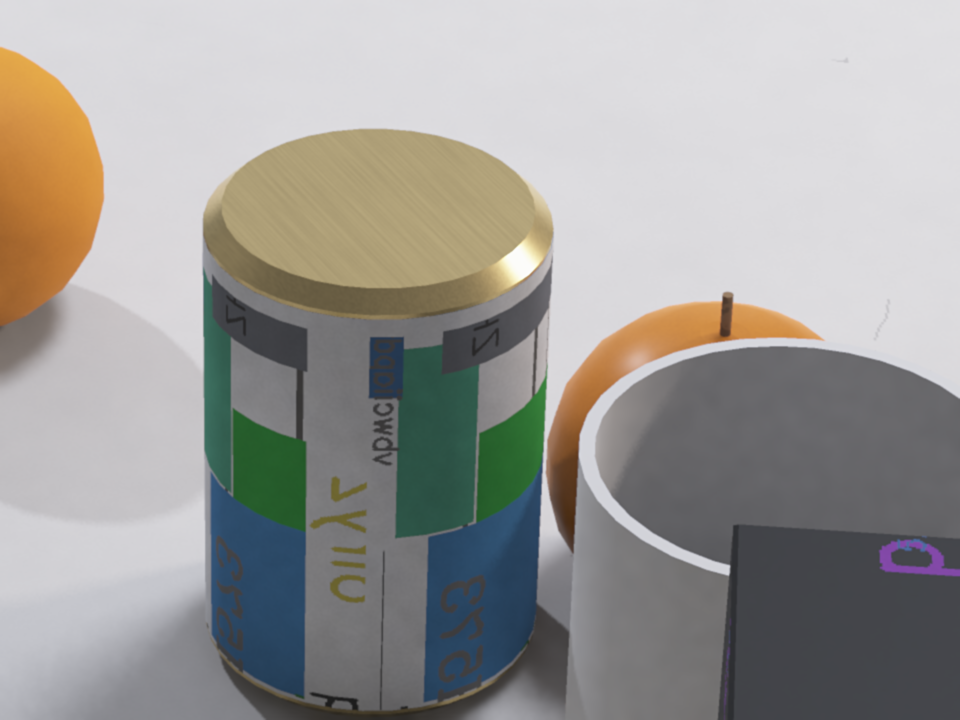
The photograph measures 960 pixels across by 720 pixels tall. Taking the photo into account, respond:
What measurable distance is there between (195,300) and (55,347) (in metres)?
0.04

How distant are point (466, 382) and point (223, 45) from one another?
1.062ft

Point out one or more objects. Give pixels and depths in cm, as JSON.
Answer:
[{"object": "can", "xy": [374, 418], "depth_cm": 82.2}]

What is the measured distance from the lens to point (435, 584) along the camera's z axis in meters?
0.85

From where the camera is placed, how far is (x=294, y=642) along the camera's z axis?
2.814 ft

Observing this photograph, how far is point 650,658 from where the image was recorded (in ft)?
2.47

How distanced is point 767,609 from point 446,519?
28.3cm

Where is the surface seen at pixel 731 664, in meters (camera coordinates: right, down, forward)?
(0.035, 0.042, 0.551)

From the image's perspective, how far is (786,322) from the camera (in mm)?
885

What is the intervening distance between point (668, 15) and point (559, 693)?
323 mm

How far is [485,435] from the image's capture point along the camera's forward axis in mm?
834

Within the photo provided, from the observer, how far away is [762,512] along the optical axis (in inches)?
32.36

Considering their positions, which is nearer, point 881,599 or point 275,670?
point 881,599

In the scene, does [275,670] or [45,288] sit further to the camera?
[45,288]

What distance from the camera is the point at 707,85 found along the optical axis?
3.657ft

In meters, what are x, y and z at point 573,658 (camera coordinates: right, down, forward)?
(0.018, 0.059, 0.783)

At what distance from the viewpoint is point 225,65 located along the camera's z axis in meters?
1.12

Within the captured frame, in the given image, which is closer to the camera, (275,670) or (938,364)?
(275,670)
